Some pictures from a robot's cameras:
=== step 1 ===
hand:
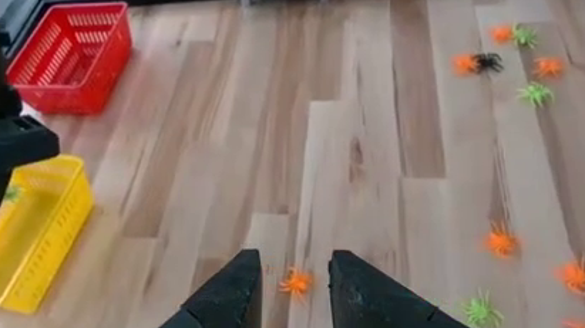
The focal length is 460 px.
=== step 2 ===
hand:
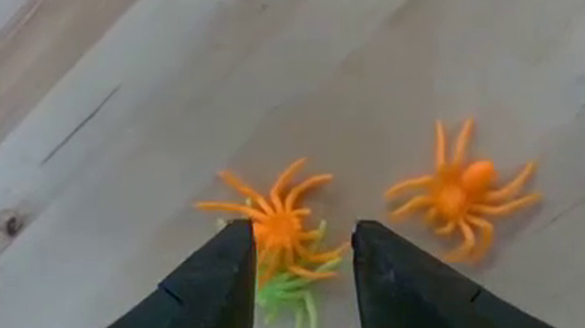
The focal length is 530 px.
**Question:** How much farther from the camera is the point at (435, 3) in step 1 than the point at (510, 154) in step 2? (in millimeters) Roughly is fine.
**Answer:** 474

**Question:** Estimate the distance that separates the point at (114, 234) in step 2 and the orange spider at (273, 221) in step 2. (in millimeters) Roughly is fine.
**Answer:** 39

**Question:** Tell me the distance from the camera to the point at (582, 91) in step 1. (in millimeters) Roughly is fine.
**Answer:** 479

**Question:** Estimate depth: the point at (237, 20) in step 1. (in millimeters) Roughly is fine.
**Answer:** 623

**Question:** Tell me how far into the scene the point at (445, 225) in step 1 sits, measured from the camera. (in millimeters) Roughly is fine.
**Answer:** 405

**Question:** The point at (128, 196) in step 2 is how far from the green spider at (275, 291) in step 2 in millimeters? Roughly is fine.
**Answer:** 42

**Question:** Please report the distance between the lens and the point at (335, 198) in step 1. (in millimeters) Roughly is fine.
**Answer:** 434

